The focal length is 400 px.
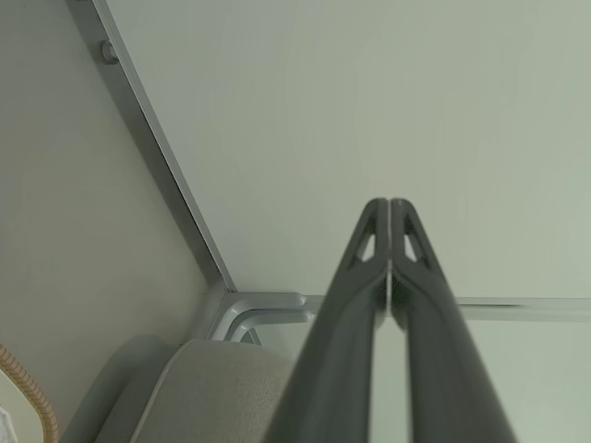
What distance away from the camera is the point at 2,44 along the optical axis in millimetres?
532

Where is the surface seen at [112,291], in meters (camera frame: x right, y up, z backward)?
(-0.294, -0.113, -0.731)

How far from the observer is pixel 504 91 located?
1.647 feet

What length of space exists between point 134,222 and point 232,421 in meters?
0.384

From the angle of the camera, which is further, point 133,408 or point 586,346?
point 586,346

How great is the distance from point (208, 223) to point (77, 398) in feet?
1.127

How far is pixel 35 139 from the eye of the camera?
58.7 centimetres

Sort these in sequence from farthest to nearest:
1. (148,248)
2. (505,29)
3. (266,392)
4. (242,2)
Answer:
1. (148,248)
2. (266,392)
3. (242,2)
4. (505,29)

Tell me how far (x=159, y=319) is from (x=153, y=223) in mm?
190

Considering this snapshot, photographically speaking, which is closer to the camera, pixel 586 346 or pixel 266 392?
pixel 266 392

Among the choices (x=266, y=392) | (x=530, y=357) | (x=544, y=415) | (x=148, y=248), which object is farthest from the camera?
(x=544, y=415)

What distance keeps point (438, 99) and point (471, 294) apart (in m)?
0.471

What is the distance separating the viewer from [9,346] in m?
0.567

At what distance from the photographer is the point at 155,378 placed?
0.679 meters

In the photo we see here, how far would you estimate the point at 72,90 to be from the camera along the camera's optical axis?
2.083 feet

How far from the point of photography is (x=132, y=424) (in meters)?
0.633

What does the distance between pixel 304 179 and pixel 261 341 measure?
1.856 feet

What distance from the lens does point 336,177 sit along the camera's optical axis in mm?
683

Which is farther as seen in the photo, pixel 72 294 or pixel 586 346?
pixel 586 346

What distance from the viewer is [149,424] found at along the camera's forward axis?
62.0 centimetres

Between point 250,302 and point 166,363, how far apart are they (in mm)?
294

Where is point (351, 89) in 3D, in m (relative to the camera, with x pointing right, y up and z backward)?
(0.083, 0.196, -0.565)

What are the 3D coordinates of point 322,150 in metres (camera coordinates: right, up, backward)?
(0.047, 0.119, -0.651)
